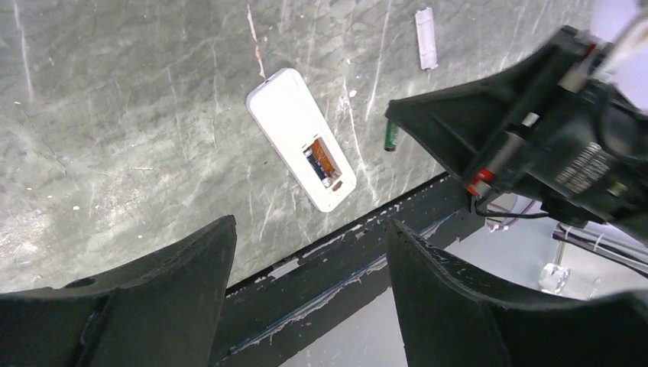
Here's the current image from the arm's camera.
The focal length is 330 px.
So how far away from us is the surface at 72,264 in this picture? Approximately 22.1 cm.
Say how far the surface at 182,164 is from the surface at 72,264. Approximately 9.8 cm.
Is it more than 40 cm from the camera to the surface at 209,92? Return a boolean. False
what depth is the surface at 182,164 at Approximately 24.1 cm.
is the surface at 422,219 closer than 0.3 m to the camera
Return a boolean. False
